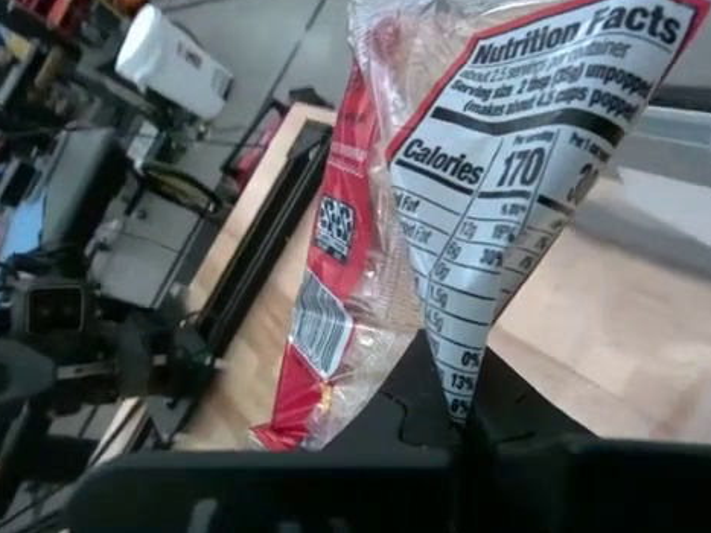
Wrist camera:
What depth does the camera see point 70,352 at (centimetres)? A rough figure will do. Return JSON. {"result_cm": 45}
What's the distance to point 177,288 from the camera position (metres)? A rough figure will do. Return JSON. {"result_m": 0.78}
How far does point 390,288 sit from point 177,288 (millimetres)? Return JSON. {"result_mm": 709}
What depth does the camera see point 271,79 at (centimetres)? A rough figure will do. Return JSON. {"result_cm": 305}
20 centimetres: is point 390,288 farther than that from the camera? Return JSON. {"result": false}
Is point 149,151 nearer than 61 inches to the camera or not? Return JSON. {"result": false}
